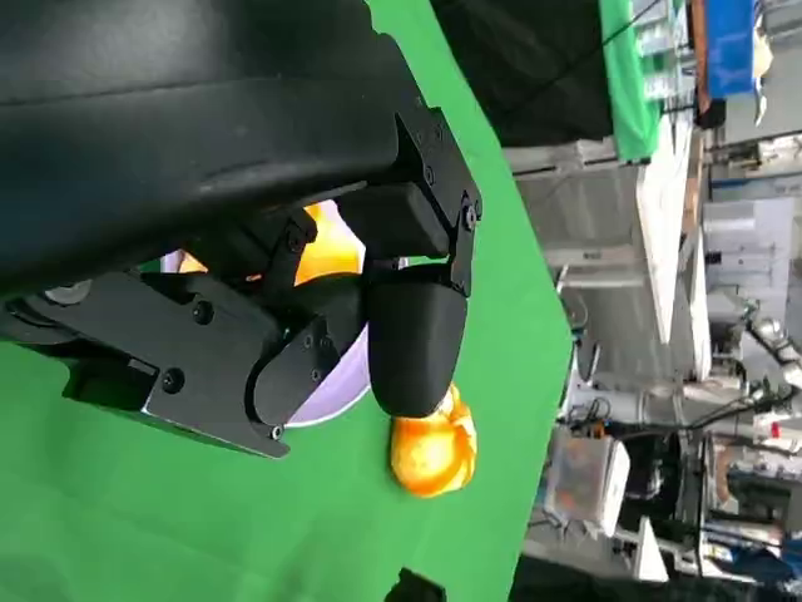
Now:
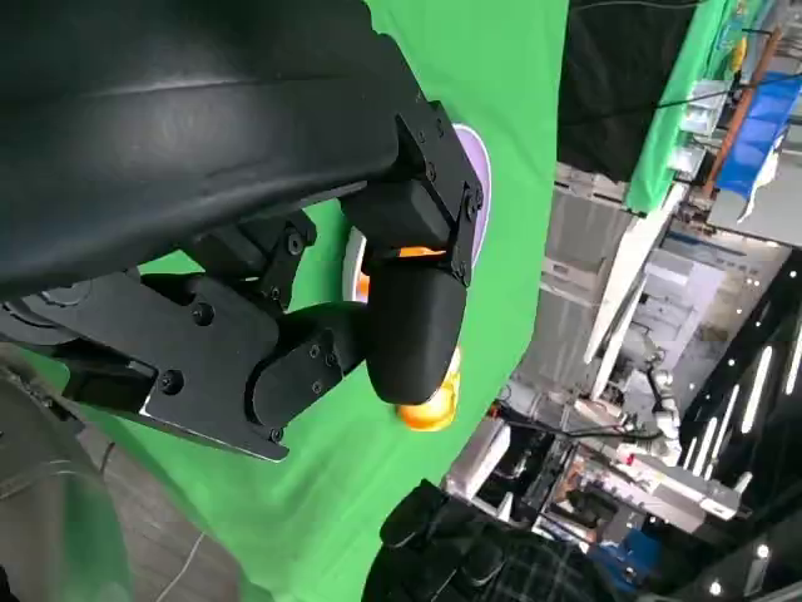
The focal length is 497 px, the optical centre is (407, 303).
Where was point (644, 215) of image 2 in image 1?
[648, 160]
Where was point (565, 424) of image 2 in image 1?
[683, 417]
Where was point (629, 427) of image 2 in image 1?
[758, 394]
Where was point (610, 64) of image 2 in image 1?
[534, 26]
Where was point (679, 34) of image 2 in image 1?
out of view
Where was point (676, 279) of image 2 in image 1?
[741, 225]
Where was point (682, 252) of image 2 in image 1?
[736, 197]
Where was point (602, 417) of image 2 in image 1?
[720, 394]
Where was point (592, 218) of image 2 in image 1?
[597, 189]
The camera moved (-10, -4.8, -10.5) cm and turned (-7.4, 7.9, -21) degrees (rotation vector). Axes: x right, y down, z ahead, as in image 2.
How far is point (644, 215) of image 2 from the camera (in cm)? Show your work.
Same point in image 1: (648, 160)
Lens distortion: small
Corrected for the turn = (648, 160) rotated by (7.4, -7.9, 21) degrees = (621, 183)
Disparity in y = 183 - 215 = -32 px
Pixels from centre = 183 - 303 = -120 px
Depth = (focal length * move down - pixels from centre * move ahead) / disparity = (497 * (-4.8) - (-120) * (-10.5)) / (-32) = (-2385.6 - 1260) / (-32) = -3645.6 / (-32) = 113.9 cm
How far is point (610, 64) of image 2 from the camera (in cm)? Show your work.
Same point in image 1: (534, 26)
Lens distortion: small
Corrected for the turn = (534, 26) rotated by (7.4, -7.9, 21) degrees = (576, 6)
Disparity in y = 6 - 64 = -58 px
Pixels from centre = 6 - 303 = -297 px
Depth = (focal length * move down - pixels from centre * move ahead) / disparity = (497 * (-4.8) - (-297) * (-10.5)) / (-58) = (-2385.6 - 3118.5) / (-58) = -5504.1 / (-58) = 94.9 cm
